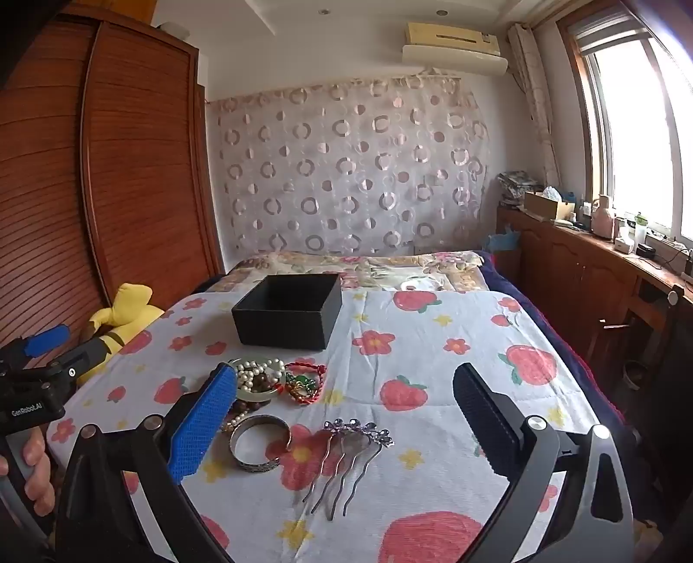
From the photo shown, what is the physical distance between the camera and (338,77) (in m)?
1.65

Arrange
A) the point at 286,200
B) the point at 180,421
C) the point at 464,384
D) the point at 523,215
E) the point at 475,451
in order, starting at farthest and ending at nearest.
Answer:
the point at 286,200 → the point at 523,215 → the point at 475,451 → the point at 464,384 → the point at 180,421

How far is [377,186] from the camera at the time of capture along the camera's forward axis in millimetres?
2009

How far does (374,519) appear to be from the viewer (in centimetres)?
13.9

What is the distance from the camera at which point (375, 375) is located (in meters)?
0.29

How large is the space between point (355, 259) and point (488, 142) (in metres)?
1.56

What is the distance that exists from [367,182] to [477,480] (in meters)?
2.11

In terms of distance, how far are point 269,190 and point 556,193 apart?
7.192ft

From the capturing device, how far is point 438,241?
211.5 centimetres

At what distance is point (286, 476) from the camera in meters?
0.18

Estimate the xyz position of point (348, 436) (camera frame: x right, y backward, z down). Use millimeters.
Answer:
(3, -215, 129)

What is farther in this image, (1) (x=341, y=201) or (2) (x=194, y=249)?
(1) (x=341, y=201)

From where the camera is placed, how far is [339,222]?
2.16m

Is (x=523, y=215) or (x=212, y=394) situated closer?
(x=212, y=394)

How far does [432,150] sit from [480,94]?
73.0 cm

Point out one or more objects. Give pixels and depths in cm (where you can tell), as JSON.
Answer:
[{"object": "red cord bracelet", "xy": [306, 381]}, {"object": "open black box", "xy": [288, 312], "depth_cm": 32.1}, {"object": "cluttered wooden cabinet", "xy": [607, 269]}, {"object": "jewelled hair comb", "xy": [351, 459], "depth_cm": 19.2}, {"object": "silver bangle", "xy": [260, 442]}]

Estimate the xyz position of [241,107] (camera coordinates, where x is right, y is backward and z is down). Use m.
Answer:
(-0.902, -1.776, -1.600)

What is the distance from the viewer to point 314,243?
7.376ft
